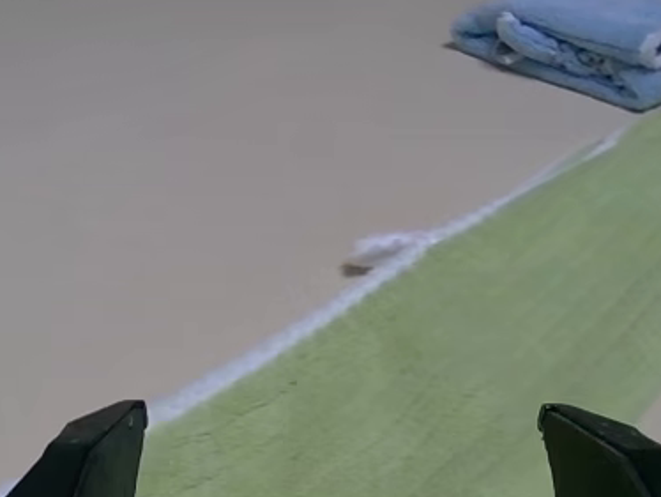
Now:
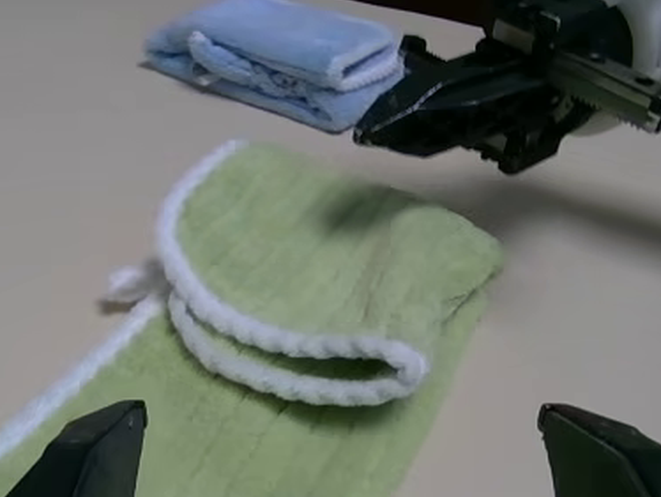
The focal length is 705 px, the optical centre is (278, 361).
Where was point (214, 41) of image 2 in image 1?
[523, 21]
